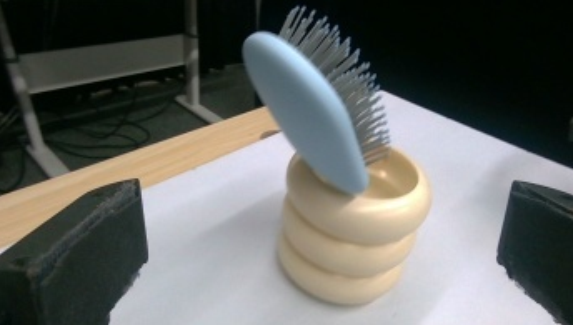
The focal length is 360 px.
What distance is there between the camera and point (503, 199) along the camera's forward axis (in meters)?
0.409

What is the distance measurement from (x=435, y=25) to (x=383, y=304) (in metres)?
1.158

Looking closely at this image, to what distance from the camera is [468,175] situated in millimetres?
440

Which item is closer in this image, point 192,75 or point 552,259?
point 552,259

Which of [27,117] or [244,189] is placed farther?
[27,117]

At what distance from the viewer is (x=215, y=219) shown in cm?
32.9

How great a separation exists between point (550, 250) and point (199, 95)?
6.838 feet

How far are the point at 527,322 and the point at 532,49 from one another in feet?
3.159

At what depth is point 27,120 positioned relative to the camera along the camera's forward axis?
135.6cm

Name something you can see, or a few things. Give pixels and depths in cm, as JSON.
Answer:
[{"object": "cup", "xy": [350, 235], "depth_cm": 22.6}]

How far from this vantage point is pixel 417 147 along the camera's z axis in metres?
0.483

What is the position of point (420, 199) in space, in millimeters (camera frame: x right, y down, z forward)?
(86, 24, 231)

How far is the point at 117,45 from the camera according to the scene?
1.510 meters

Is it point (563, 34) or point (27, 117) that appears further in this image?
point (27, 117)

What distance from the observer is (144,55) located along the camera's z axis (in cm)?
161.2

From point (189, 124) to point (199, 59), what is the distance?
24.37 inches

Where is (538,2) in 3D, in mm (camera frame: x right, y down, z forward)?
(672, -425, 955)

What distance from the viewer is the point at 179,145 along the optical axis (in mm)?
462
